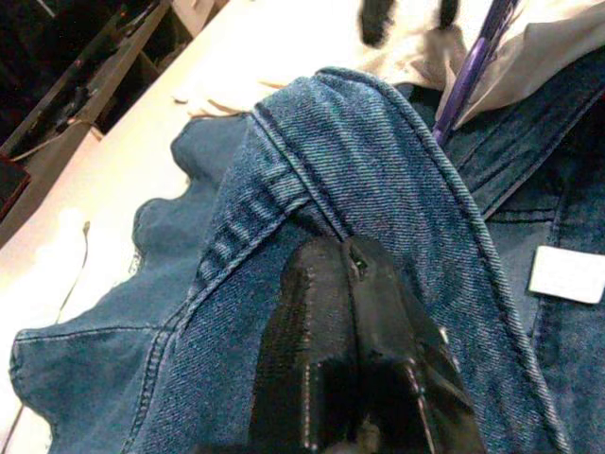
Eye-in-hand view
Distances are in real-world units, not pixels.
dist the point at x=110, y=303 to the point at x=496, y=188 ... 24.5 cm
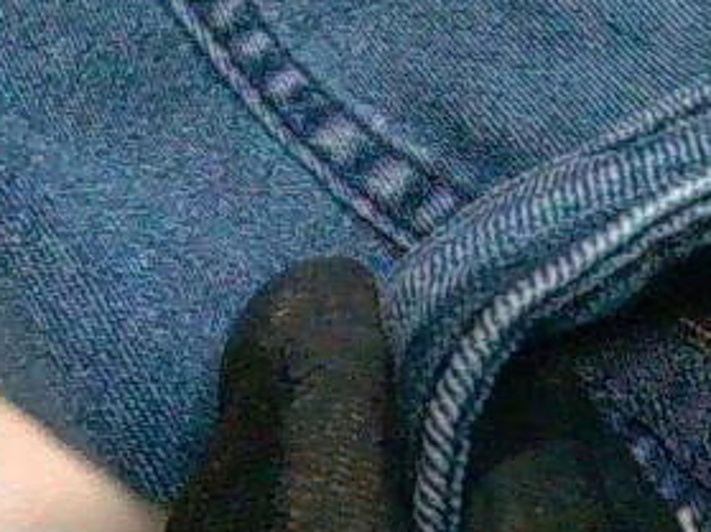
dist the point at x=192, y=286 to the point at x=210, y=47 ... 3.0 cm
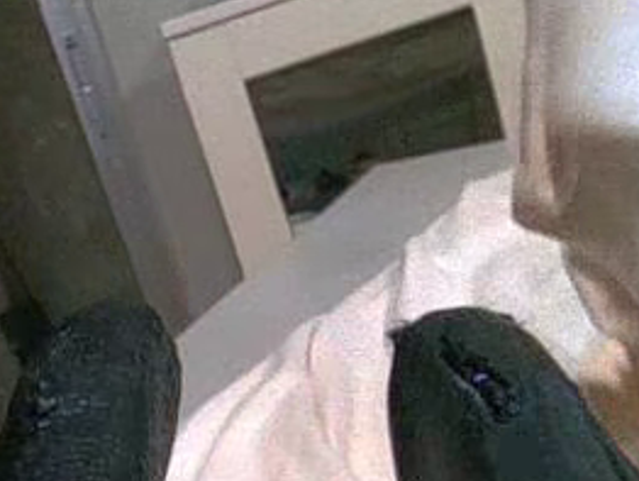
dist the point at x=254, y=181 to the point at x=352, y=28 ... 18.1 cm
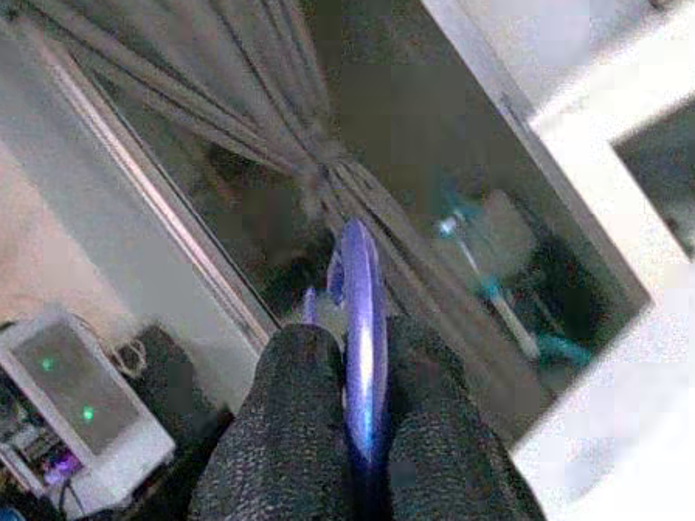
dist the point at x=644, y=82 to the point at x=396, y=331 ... 79.5 cm
